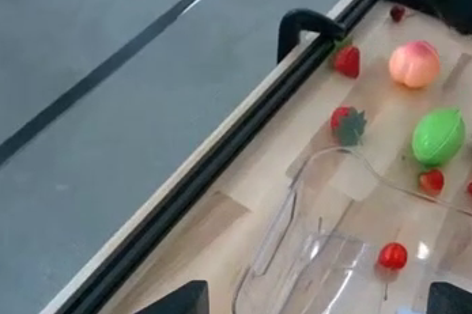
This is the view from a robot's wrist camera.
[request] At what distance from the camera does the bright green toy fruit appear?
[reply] 44.0 centimeters.
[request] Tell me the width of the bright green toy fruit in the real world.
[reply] Roughly 5.0 centimeters.
